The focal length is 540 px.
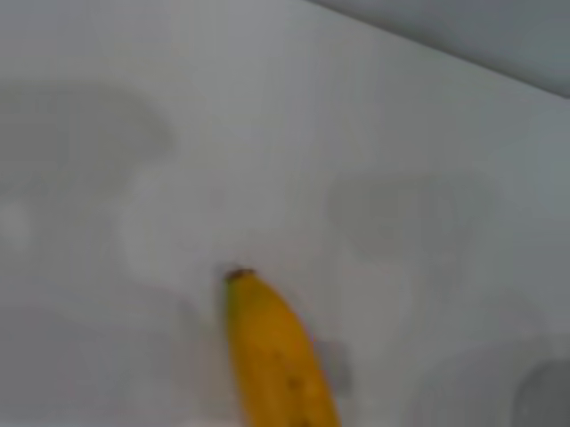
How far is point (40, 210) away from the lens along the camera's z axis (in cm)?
24.4

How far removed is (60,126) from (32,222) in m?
0.047

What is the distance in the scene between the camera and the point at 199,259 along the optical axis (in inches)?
10.70

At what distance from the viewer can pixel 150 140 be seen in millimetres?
271

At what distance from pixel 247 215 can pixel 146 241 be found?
2.16 inches

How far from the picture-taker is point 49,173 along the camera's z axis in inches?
9.78

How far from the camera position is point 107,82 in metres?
0.268

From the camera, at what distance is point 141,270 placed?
258 millimetres

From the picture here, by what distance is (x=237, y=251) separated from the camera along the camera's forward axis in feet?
0.924

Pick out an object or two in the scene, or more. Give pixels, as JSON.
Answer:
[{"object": "banana", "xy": [277, 357]}]

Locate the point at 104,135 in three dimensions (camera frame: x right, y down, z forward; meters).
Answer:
(-0.084, -0.039, 0.262)

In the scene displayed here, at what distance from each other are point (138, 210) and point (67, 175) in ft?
0.116

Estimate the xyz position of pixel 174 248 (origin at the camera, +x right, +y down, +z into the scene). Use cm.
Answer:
(-5.2, 1.6, 26.7)

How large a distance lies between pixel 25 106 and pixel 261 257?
134mm

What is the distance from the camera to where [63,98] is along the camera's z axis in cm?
25.7
